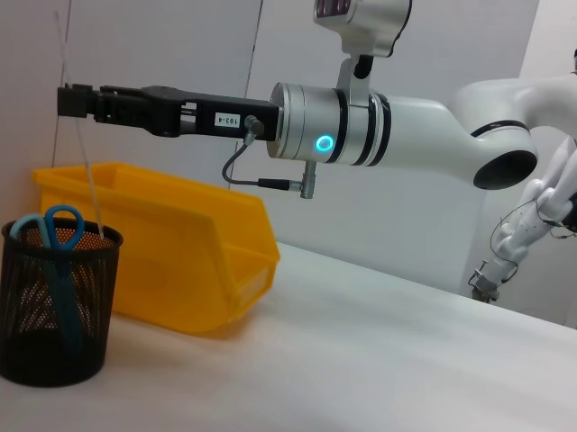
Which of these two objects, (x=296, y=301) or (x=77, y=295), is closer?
(x=77, y=295)

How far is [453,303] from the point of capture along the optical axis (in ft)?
2.514

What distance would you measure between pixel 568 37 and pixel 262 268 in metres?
2.189

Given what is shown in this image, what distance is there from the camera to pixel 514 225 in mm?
1945

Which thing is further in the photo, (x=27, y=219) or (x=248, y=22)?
(x=248, y=22)

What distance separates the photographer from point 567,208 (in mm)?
1825

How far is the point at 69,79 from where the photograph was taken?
21.32 inches

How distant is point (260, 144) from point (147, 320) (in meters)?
0.455

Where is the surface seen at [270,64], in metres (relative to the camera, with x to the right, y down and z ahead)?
(-0.021, -0.247, 0.883)

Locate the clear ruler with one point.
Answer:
(91, 181)

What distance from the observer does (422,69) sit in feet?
2.663

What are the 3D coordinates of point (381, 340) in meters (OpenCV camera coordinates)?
(0.107, 0.133, 0.596)

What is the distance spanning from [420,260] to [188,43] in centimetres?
46.5

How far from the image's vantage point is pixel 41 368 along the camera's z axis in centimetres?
38.9

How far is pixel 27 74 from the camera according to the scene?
49.3 centimetres

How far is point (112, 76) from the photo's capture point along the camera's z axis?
1.965 ft

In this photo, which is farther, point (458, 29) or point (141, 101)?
point (458, 29)

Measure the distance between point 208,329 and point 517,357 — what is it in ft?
1.174
